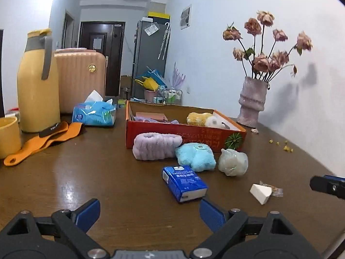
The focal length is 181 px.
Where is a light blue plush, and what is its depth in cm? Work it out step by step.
Position in the image: (196, 156)
Opposite edges: (177, 159), (214, 155)
Span in pixels = √((214 - 177)² + (159 - 155)²) = 37 px
True span ≈ 8.3 cm
Depth = focal length × true span / span in pixels = 181 × 8.3 / 37 = 40.6 cm
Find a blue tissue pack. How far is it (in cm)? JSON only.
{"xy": [184, 183], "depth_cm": 29.2}
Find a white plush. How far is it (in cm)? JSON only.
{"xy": [215, 121], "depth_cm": 56.0}
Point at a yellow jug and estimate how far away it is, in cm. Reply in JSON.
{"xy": [37, 84], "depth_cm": 40.7}
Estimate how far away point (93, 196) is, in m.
0.279
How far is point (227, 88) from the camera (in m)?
1.295
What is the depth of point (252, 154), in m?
0.507
